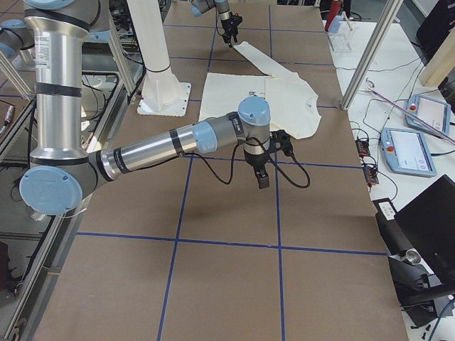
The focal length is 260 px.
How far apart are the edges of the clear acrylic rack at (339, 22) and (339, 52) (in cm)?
21.5
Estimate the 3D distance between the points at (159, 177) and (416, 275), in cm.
110.4
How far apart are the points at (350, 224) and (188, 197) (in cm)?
67.8
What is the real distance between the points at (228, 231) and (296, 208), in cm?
30.1
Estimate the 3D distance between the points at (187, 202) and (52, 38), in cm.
74.0
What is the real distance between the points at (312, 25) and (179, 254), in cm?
188.4
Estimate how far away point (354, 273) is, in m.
0.950
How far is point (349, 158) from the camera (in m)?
1.249
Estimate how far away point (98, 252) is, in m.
0.993
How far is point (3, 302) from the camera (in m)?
1.527
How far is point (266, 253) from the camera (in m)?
0.990
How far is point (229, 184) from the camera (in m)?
1.161
